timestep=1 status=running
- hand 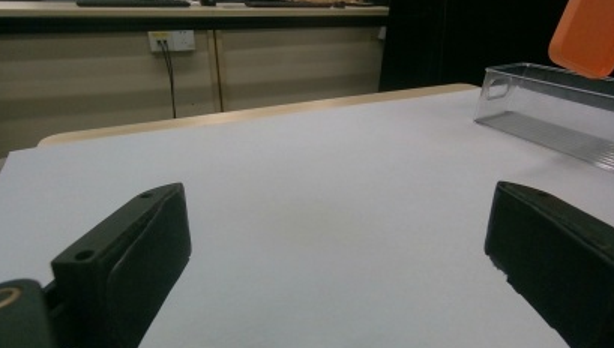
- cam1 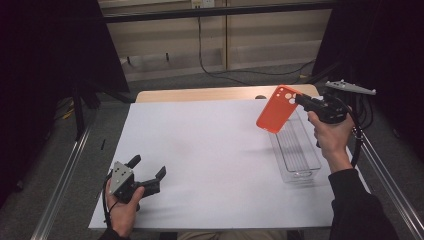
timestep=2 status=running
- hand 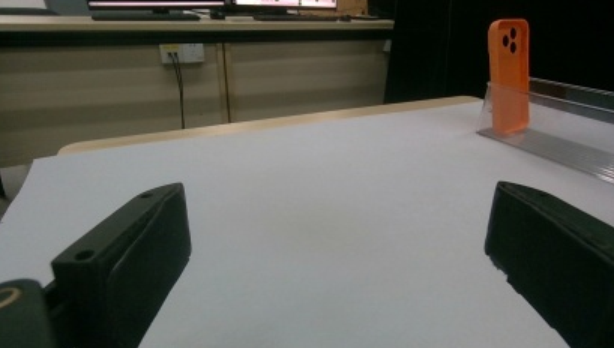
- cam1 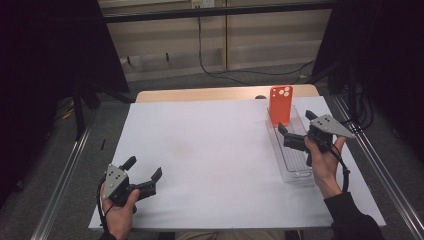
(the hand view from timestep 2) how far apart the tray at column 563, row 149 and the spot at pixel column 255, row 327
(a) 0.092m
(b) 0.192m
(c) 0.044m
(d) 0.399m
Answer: d
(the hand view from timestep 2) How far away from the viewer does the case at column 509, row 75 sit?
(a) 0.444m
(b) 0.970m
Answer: a
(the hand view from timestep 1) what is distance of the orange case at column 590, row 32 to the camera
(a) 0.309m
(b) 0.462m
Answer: a
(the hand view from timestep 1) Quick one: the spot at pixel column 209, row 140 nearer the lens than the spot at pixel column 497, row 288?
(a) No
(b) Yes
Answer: a
